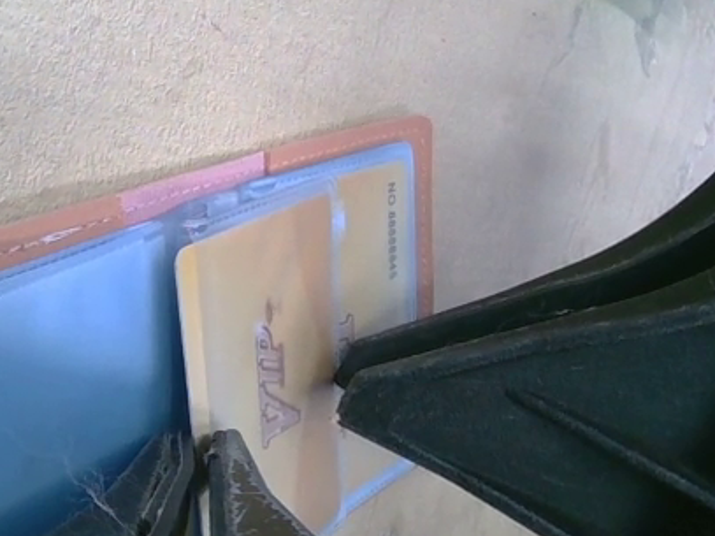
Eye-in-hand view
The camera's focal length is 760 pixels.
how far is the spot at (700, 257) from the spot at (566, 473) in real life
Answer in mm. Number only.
57
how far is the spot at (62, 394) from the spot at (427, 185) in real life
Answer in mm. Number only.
132
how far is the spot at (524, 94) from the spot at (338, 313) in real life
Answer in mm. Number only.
126
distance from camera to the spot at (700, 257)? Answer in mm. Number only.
179
